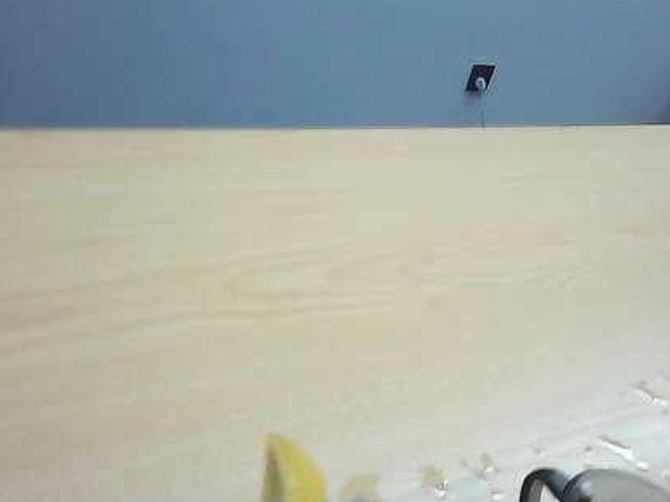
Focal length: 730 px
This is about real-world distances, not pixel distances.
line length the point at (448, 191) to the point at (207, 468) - 13.5 inches
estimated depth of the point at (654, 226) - 24.6 inches
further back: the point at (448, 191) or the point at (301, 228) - the point at (448, 191)
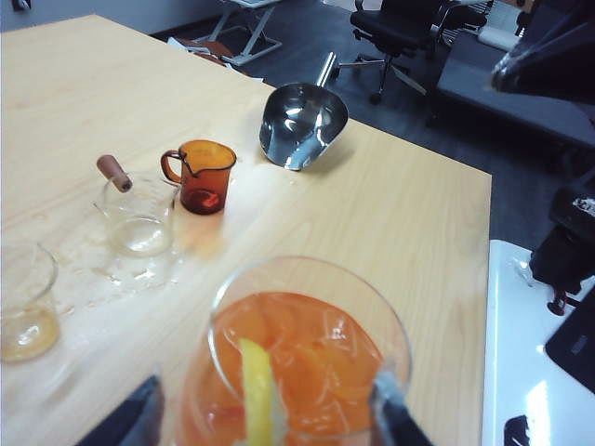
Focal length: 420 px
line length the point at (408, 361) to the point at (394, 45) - 104.2 inches
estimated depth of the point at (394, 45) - 104.6 inches
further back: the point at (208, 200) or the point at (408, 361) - the point at (208, 200)
